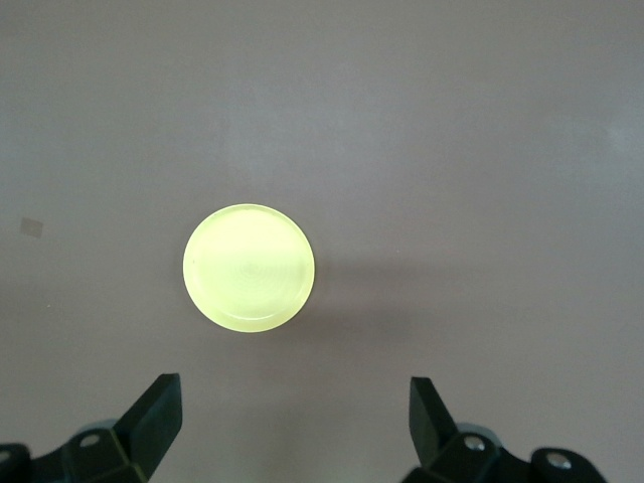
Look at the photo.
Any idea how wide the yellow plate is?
18.9 cm
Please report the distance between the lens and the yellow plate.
56.4 cm
